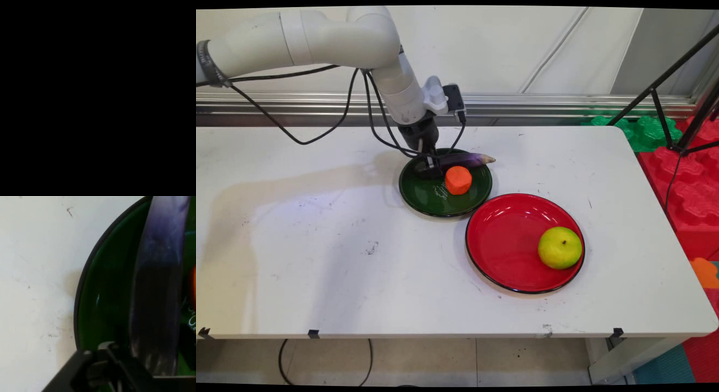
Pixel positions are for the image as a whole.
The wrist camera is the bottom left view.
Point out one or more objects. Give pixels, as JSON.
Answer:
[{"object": "eggplant", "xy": [157, 290]}]

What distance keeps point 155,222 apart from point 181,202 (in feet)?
0.07

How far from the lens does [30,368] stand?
0.25m

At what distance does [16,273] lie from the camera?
0.25 m

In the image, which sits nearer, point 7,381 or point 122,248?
point 122,248

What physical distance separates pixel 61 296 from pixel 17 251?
0.06m

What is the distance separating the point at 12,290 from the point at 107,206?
12.3cm

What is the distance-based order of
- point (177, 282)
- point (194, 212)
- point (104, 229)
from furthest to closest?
point (104, 229) > point (194, 212) > point (177, 282)

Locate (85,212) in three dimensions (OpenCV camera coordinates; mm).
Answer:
(-12, -76, 233)

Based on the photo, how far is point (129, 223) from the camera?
0.644 feet

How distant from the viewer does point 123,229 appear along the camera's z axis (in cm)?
19.8

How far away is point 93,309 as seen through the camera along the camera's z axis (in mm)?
216

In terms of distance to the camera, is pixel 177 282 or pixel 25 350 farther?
pixel 25 350

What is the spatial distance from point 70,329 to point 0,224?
0.13 meters

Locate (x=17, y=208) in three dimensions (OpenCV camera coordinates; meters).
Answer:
(-0.078, -0.084, 0.246)

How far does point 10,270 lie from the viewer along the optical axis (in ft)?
0.82

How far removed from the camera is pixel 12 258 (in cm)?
24.9

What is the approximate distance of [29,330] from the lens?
0.25 meters
